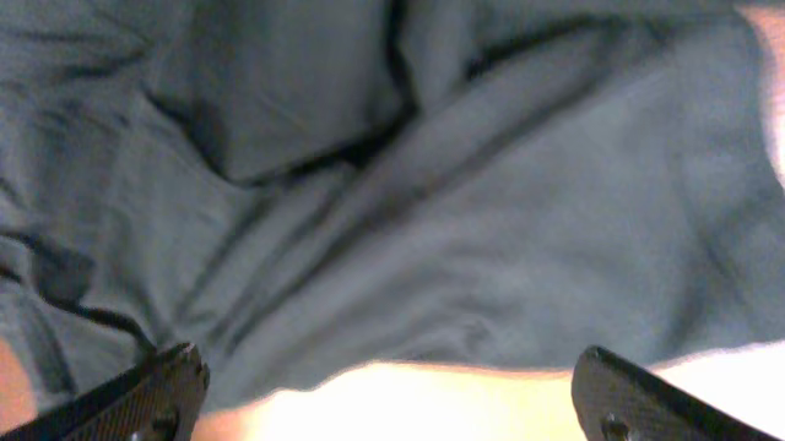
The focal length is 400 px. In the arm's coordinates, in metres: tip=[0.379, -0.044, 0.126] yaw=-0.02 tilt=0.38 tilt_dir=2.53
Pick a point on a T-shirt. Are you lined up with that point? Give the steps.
T-shirt: pixel (339, 184)
Going straight down, the gripper lands at: (466, 234)
Error right in the image ≈ -0.074 m
Error up in the image ≈ 0.024 m
Image right, in the arm's axes = (cos(yaw), sin(yaw)) = (cos(-0.02), sin(-0.02)) = (1.000, -0.020)
Image up, in the arm's axes = (-sin(yaw), cos(yaw)) = (0.020, 1.000)
Move = error right · image right + error up · image up = -0.074 · (1.000, -0.020) + 0.024 · (0.020, 1.000) = (-0.074, 0.025) m
New position = tip + move = (0.379, -0.044) + (-0.074, 0.025) = (0.305, -0.019) m
Distance to move = √((-0.074)² + 0.025²) = 0.078 m
Lined up (within 0.02 m)? 0.078 ≥ 0.02, so no
